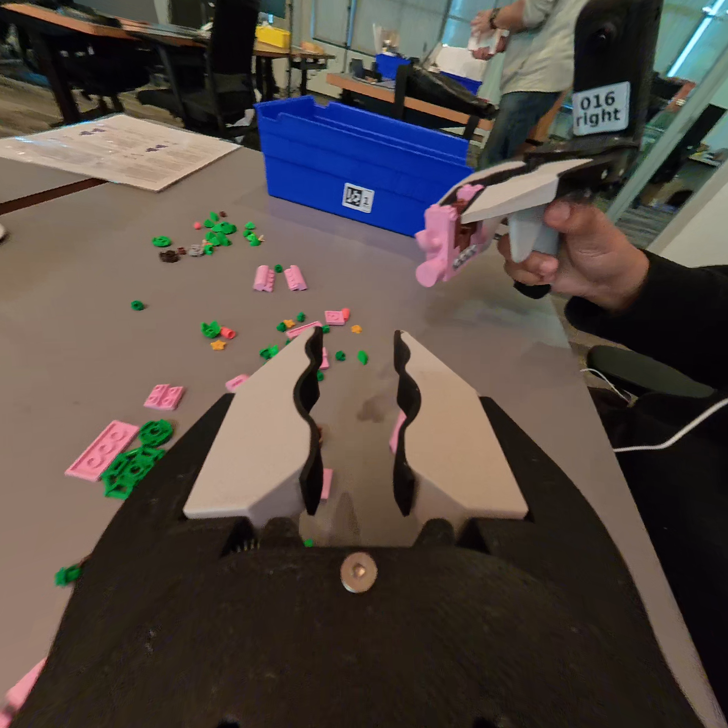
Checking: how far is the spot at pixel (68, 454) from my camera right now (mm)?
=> Around 162 mm.
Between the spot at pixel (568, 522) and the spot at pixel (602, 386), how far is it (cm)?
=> It's about 47.9 cm.
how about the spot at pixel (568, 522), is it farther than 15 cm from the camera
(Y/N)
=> N
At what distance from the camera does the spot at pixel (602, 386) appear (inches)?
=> Estimated at 17.1 in.
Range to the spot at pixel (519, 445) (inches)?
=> I'd say 3.1 in.
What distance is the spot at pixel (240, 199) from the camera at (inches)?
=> 16.6 in.
